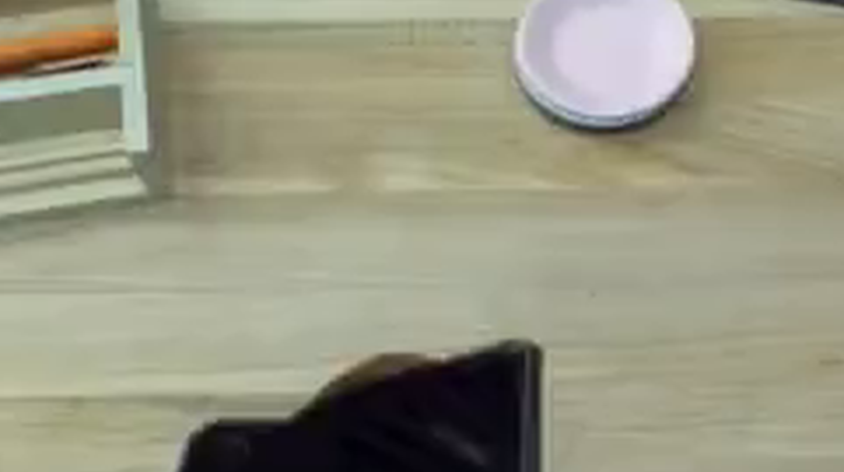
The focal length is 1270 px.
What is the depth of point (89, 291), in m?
0.536
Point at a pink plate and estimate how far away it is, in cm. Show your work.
Pixel: (604, 33)
Edge pixels: (516, 48), (695, 48)
Apparent span = 695 - 516 = 179 px
Physical span ≈ 8.0 cm
Depth = focal length × physical span / apparent span = 1270 × 8.0 / 179 = 56.8 cm
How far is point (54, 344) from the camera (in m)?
0.526
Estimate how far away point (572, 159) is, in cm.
56.6
